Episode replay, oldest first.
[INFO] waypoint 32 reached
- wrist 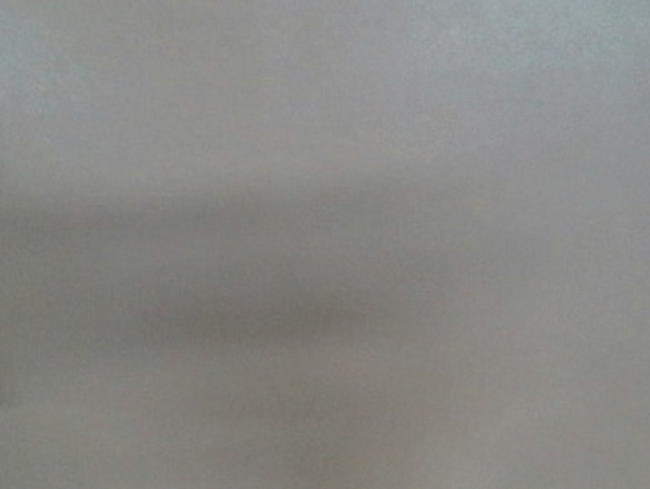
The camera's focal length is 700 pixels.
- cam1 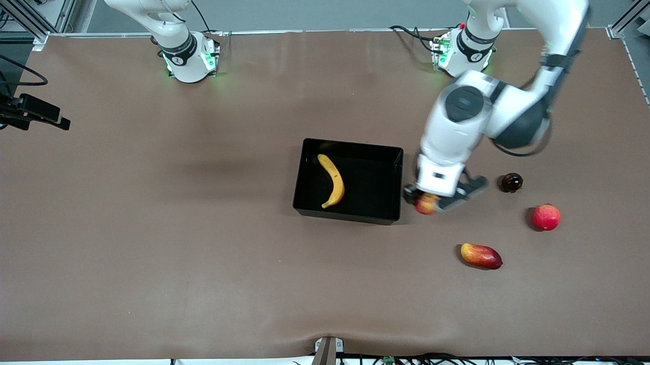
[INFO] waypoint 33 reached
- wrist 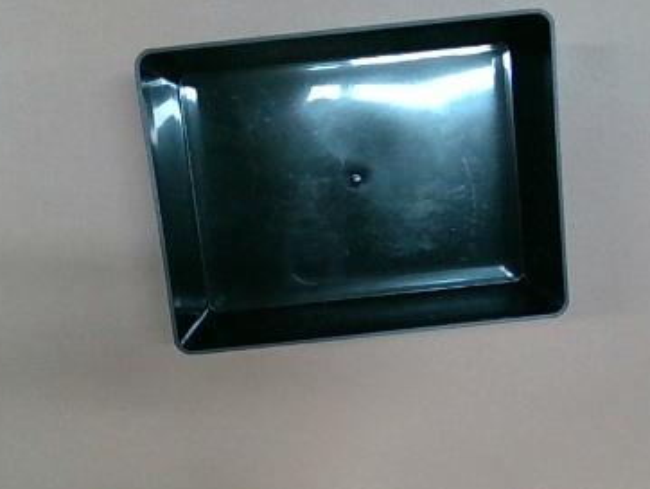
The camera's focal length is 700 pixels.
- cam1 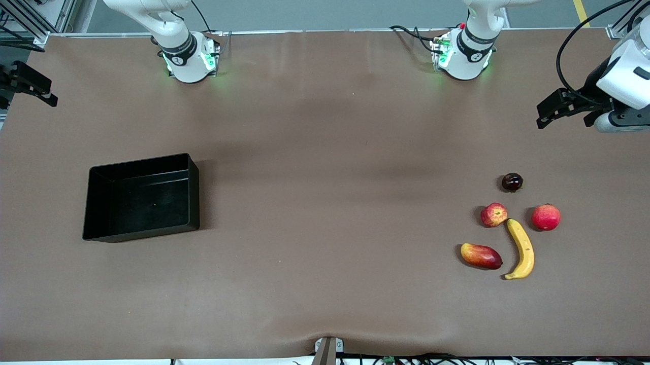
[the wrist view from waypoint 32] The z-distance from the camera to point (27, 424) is 71 centimeters.
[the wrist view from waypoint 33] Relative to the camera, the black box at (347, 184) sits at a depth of 65 centimeters.
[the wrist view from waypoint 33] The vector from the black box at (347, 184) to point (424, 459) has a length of 28 centimeters.
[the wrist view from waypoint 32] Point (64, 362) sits 69 centimeters from the camera.
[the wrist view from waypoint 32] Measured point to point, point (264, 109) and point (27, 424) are 41 centimeters apart.
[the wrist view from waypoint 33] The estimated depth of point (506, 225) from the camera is 65 centimeters.
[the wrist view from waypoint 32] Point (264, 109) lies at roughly 61 centimeters from the camera.
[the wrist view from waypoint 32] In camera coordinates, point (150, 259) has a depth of 65 centimeters.
